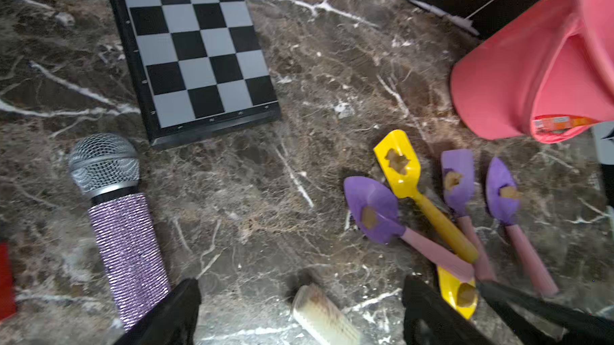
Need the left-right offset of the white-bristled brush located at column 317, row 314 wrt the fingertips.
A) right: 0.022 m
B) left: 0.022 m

A

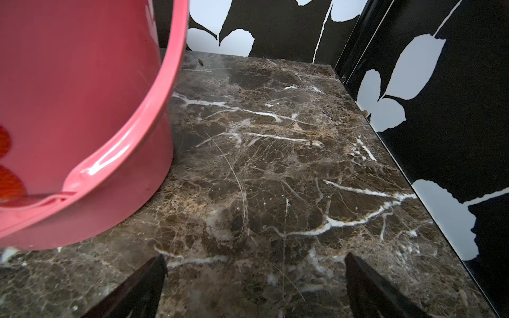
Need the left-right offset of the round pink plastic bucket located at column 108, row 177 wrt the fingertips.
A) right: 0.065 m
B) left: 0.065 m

B

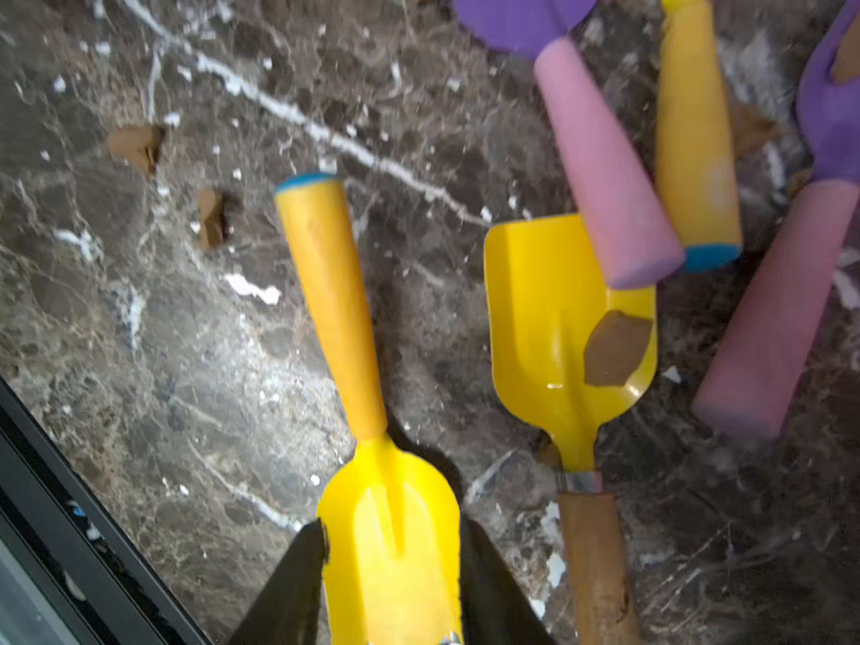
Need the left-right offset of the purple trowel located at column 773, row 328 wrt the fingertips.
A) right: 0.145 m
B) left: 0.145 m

A

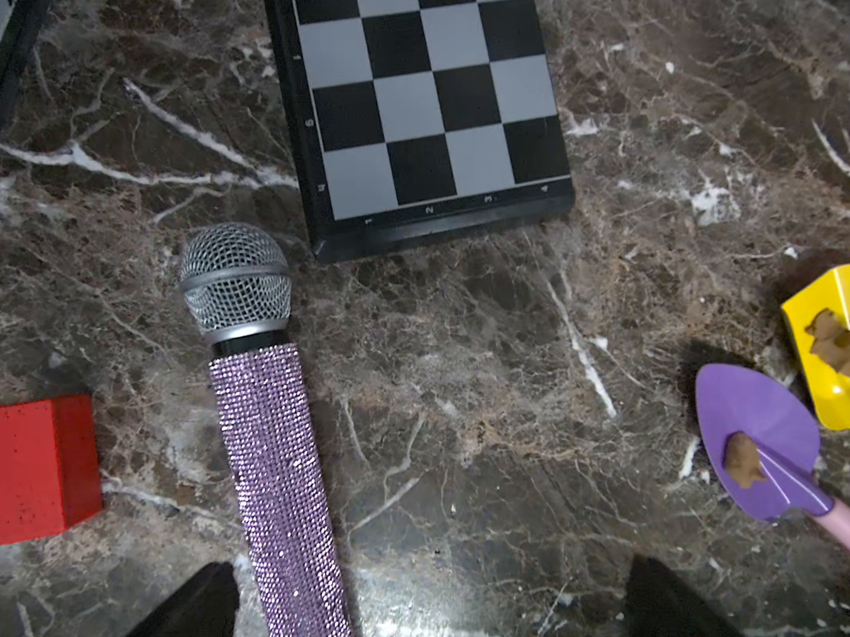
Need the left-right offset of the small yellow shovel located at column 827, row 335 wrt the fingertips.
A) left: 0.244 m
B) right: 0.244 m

B

